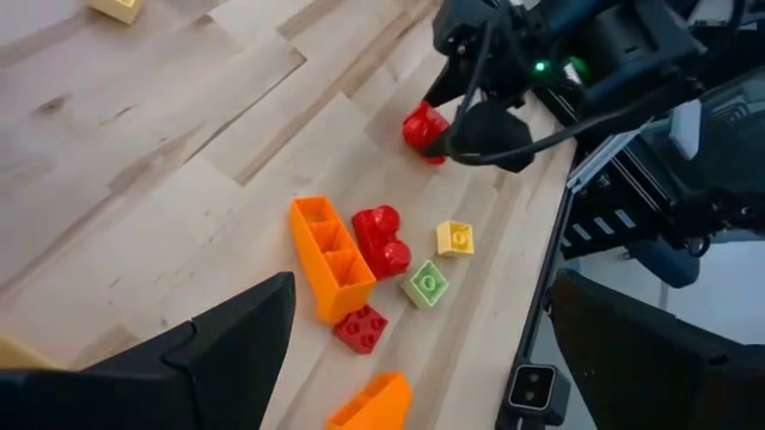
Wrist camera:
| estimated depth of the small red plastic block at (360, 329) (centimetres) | 31 |
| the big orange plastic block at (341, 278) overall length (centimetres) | 10 |
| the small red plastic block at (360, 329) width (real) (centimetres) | 3 |
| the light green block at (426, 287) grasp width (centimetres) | 4 |
